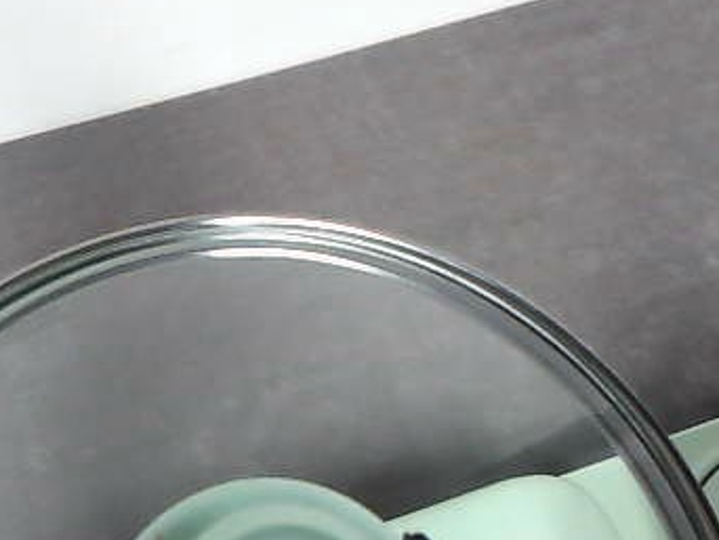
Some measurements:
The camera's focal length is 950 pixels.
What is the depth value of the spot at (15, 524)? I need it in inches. About 17.3 inches
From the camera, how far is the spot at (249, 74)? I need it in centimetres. About 60.8 centimetres
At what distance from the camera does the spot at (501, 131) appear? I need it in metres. About 0.594 metres
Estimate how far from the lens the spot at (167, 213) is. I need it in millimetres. About 548 millimetres
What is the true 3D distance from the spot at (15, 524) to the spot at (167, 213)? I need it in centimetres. About 19.6 centimetres
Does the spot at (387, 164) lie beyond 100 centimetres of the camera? No
